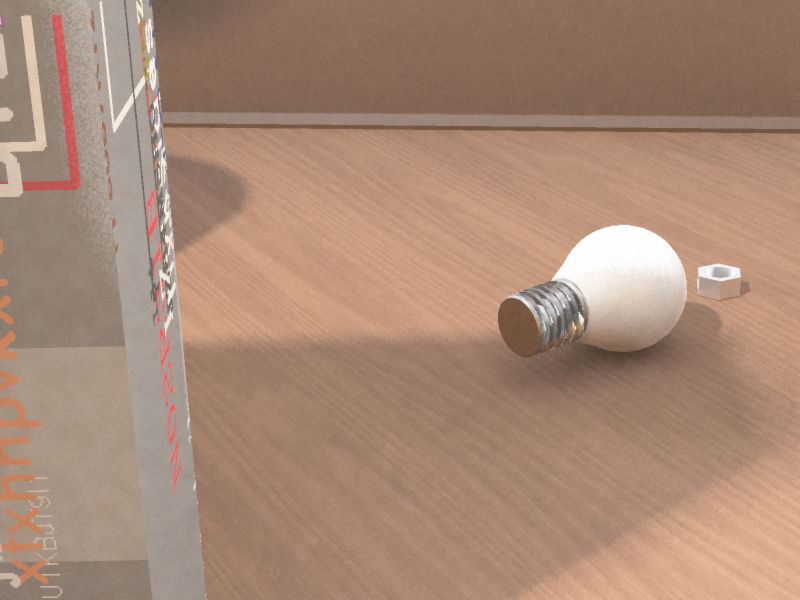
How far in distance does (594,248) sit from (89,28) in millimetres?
179

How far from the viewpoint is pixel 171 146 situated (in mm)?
507

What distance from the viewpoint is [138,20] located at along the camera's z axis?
21.4 cm

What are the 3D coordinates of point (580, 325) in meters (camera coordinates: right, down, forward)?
(0.038, 0.005, 0.339)

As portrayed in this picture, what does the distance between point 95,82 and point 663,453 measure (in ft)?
0.531

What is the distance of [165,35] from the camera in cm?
49.1

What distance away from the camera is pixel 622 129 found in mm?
505

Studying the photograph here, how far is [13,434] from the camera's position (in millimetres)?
206

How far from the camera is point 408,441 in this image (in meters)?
0.321

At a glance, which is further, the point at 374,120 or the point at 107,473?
the point at 374,120

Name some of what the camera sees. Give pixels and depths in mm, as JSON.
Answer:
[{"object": "nut", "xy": [719, 282], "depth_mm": 379}]

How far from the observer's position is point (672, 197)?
44.9 centimetres

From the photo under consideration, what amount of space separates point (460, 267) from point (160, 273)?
0.186 meters

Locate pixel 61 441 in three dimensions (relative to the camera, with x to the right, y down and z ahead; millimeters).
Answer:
(-43, 18, 206)

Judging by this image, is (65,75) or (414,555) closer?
(65,75)

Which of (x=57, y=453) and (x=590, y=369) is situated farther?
(x=590, y=369)

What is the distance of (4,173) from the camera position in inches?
7.56

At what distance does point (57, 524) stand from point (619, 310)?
160 millimetres
